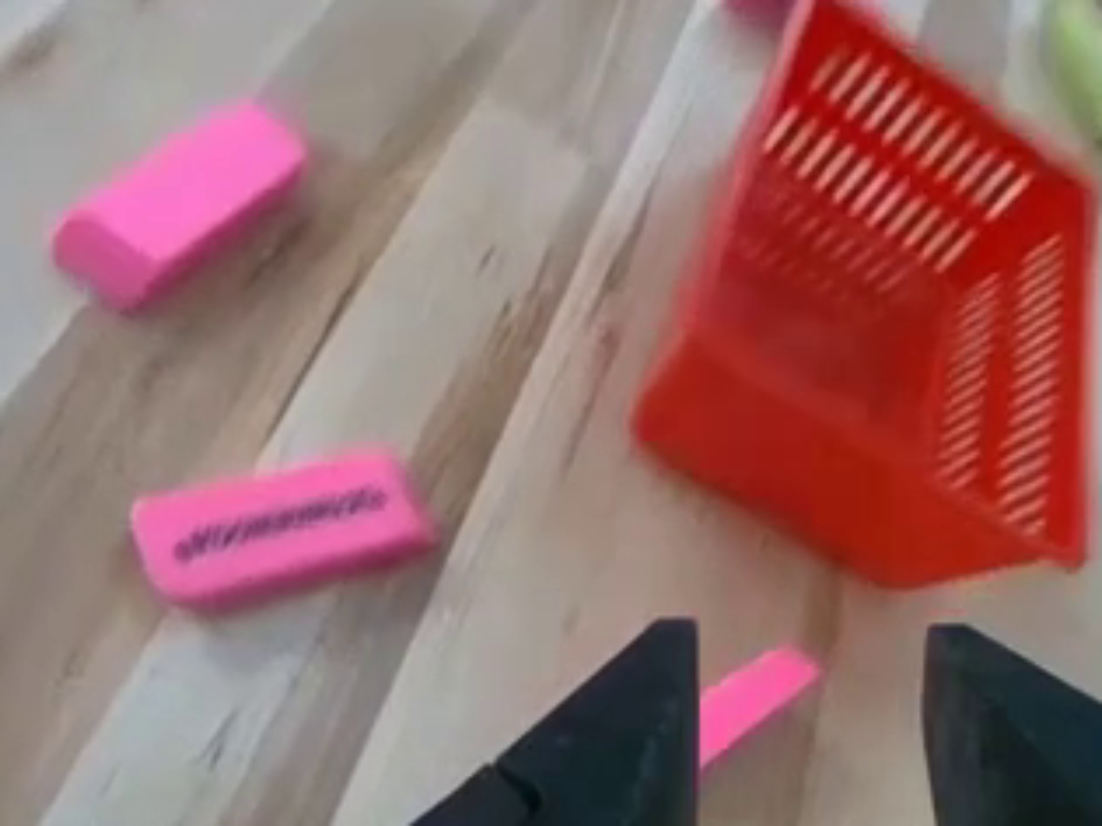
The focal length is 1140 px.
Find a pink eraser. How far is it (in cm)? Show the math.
Position in the image: (134, 236)
Opposite edges: (146, 159), (216, 247)
Apparent size = sqrt((216 - 146)**2 + (247 - 159)**2) = 112 px
Actual size ~ 2.3 cm
Distance = focal length * actual size / apparent size = 1140 * 2.3 / 112 = 23.4 cm
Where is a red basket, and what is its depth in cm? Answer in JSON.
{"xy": [813, 344], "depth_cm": 35.8}
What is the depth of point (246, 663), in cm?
21.9
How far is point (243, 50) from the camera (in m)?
0.29
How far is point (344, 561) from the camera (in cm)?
24.0
